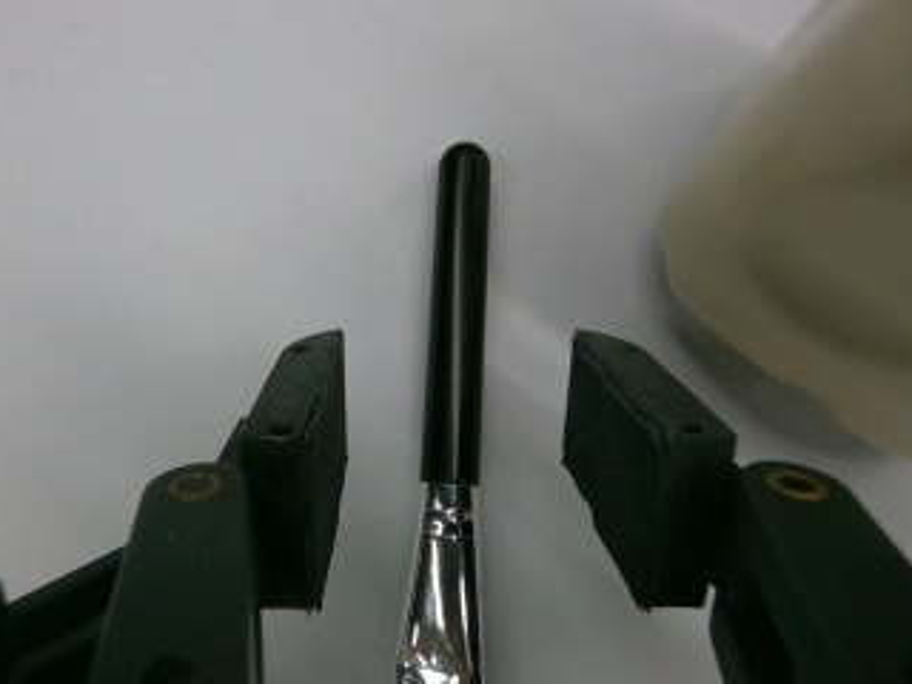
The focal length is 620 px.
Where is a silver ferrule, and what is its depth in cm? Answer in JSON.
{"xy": [434, 631], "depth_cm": 9.4}
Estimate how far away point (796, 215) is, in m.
0.093
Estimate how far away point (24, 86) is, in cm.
14.4
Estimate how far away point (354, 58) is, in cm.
14.8
